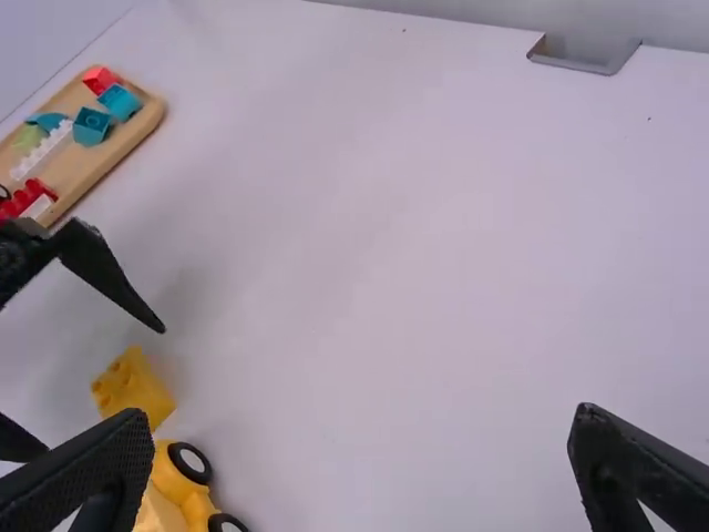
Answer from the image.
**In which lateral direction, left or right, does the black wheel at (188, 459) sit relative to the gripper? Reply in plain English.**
My answer: left.

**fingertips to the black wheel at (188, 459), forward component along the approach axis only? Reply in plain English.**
Looks like 9.2cm.

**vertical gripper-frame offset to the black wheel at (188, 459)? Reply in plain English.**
About 11.7cm down.

